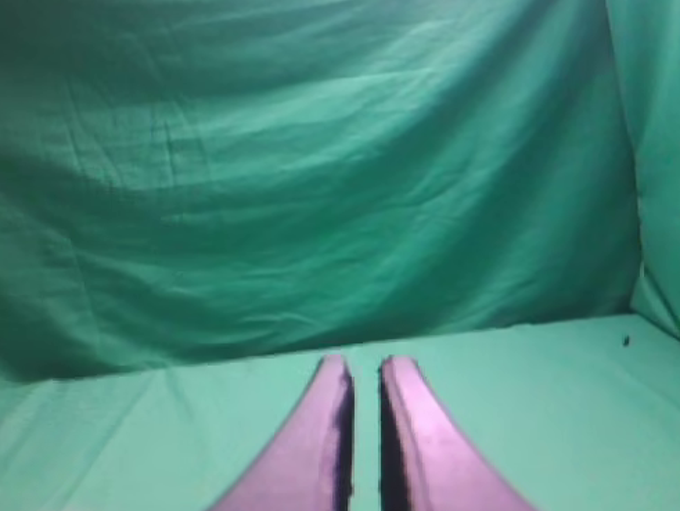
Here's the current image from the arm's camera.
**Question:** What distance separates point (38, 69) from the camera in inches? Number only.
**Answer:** 28.5

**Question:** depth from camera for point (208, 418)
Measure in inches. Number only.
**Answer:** 26.2

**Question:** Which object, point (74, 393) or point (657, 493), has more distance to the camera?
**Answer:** point (74, 393)

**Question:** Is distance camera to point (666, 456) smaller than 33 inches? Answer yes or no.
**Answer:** Yes

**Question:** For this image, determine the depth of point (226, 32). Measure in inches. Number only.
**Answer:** 27.0

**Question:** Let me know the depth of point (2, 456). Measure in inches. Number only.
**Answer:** 26.6

